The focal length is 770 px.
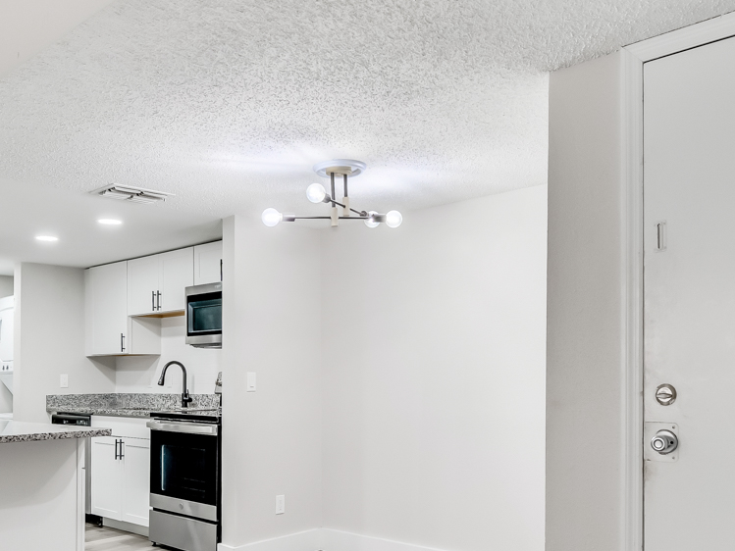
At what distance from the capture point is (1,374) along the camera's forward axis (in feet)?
26.0

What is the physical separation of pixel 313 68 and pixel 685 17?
1129 mm

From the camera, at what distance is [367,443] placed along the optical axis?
4831mm

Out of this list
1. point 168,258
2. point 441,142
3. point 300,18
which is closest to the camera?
point 300,18

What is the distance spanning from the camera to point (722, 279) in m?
2.24

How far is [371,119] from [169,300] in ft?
11.0

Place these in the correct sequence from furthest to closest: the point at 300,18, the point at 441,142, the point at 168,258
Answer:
the point at 168,258, the point at 441,142, the point at 300,18

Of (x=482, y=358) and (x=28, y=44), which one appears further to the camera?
(x=482, y=358)

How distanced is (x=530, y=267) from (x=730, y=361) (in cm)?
205

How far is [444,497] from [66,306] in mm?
4104

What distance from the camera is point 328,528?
16.3 ft

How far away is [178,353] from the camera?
6.25 m

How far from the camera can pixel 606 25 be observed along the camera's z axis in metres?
2.39

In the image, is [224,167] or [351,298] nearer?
[224,167]

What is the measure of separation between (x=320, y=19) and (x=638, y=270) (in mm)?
1199

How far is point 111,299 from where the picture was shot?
21.7 feet

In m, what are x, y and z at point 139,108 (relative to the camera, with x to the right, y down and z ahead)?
(-0.85, -0.60, 2.97)

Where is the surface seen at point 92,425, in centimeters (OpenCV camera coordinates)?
(-218, 121, 596)

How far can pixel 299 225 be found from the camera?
506cm

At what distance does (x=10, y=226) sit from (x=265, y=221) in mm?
2301

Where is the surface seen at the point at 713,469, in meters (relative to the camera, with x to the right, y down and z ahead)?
(0.99, 0.56, 2.17)

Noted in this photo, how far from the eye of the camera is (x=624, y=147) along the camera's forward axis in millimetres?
2479

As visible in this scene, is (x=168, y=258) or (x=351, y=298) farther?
(x=168, y=258)
